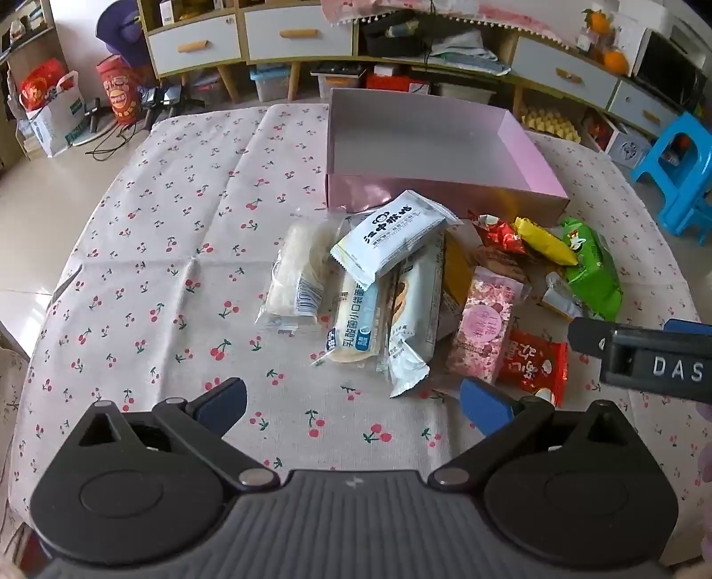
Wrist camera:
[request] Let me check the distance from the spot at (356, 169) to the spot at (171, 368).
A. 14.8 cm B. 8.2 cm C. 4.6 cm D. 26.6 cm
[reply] D. 26.6 cm
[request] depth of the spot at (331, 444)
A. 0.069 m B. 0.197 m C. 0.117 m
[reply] B. 0.197 m
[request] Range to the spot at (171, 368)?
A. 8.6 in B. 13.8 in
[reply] A. 8.6 in
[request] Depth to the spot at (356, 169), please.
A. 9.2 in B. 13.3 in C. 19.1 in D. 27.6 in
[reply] B. 13.3 in
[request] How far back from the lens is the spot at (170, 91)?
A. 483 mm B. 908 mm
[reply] B. 908 mm
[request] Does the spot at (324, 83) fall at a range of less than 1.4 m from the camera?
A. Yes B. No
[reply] A. Yes
